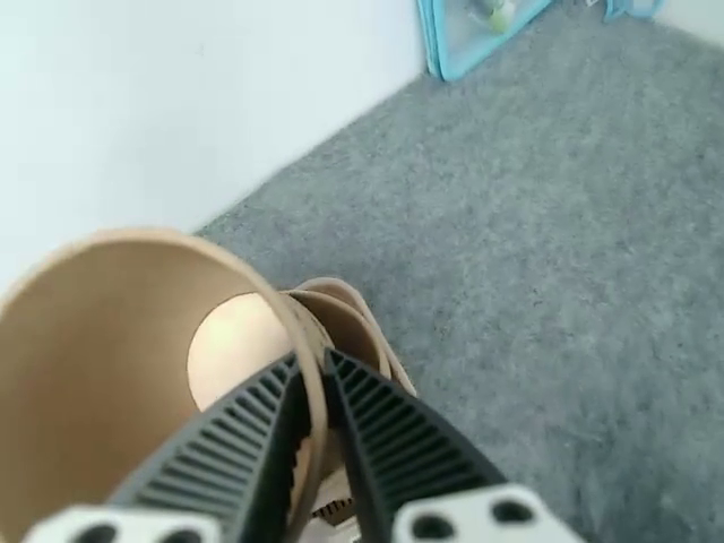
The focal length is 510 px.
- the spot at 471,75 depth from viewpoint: 488 mm.
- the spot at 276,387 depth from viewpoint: 107 mm.
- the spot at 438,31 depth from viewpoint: 451 mm.
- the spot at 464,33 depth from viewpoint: 471 mm.
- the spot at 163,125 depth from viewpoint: 375 mm.
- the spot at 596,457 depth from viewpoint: 300 mm.
